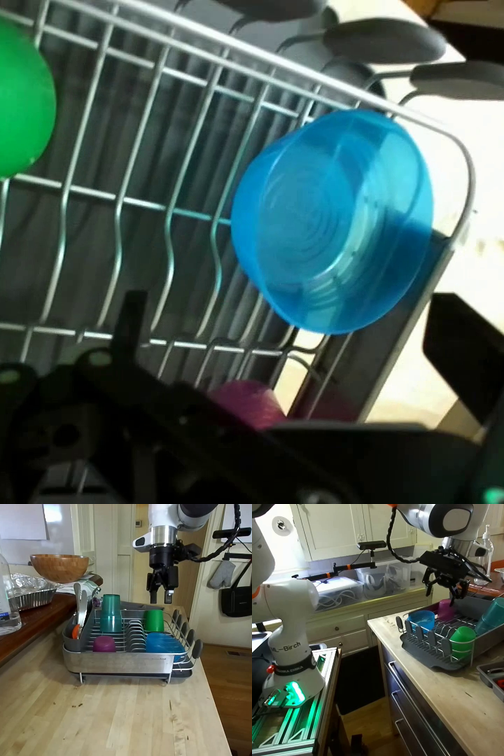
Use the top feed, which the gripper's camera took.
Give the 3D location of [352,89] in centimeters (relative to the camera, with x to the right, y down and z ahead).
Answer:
(4.4, -7.2, 23.4)

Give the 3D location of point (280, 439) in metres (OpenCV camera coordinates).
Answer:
(0.005, 0.033, 0.093)

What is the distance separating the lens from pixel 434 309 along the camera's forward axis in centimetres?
16.3

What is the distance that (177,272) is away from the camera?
0.323 m

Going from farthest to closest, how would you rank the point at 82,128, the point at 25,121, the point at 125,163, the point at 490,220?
the point at 490,220
the point at 125,163
the point at 82,128
the point at 25,121

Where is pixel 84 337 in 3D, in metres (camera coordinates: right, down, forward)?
(-0.105, 0.054, 0.313)

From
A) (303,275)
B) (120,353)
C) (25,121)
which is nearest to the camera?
(120,353)

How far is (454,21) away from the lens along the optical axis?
4.384ft

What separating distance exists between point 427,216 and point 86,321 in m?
0.214

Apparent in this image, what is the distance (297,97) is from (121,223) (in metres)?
0.133

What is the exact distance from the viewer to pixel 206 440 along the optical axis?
0.083 metres

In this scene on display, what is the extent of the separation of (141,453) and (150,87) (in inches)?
8.39

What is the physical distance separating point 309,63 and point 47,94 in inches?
6.71

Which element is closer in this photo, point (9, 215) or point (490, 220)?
point (9, 215)

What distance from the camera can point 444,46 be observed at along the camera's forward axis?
0.222 meters

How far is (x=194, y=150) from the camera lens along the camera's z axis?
12.10 inches

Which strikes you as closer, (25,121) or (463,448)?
(463,448)

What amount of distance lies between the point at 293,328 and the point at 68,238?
178mm

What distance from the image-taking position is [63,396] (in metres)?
0.106

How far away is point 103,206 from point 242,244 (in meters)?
0.083

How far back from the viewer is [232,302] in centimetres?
35.1

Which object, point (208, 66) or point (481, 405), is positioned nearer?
point (481, 405)

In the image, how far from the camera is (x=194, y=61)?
11.64 inches
